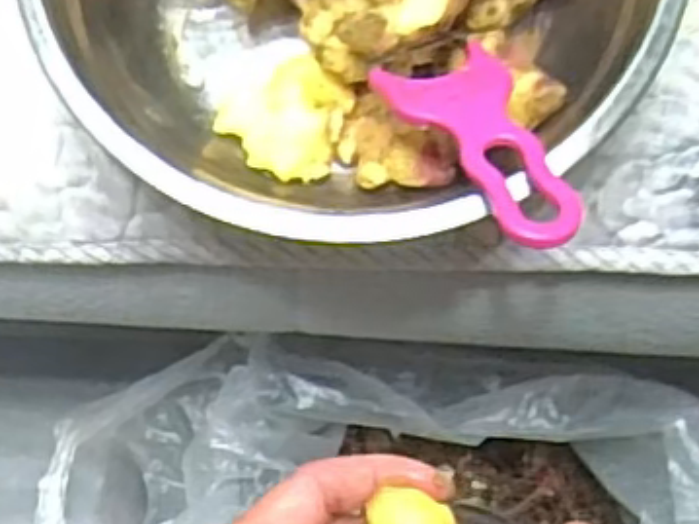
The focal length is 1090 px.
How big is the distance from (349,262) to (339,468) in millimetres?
117

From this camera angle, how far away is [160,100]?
40.6 cm

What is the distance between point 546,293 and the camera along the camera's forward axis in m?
0.46

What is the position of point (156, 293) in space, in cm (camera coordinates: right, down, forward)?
(-8.5, 1.4, 47.9)

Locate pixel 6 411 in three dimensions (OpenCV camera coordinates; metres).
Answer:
(-0.256, 0.112, 0.799)

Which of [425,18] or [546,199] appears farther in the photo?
[425,18]

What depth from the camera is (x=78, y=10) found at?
389 millimetres

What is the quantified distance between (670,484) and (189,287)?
28.2 centimetres

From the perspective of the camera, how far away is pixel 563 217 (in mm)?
331

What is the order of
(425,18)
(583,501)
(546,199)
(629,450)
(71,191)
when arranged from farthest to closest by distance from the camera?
(583,501) > (629,450) > (71,191) > (425,18) > (546,199)

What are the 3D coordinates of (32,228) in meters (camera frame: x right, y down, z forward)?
(-0.127, -0.013, 0.433)

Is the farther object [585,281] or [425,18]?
[585,281]

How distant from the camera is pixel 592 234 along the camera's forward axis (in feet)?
1.41

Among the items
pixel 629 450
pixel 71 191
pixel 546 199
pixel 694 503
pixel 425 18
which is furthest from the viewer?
pixel 629 450

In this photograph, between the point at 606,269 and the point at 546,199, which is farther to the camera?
the point at 606,269

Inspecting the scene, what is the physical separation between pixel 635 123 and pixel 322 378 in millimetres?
234

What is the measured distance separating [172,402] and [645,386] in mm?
270

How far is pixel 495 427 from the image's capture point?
24.21 inches

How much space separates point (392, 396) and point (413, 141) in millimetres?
237

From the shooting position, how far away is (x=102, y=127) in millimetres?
365

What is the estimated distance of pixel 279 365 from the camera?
0.59 m

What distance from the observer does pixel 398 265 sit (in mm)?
444

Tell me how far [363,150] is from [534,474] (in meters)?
0.41
